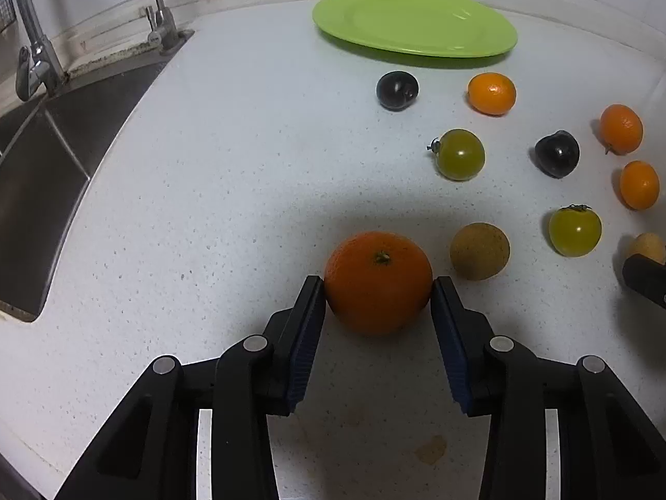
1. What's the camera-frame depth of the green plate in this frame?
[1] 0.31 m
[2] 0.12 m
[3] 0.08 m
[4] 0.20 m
1
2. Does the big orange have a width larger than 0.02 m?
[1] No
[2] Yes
2
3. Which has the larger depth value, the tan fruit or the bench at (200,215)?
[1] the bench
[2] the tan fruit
1
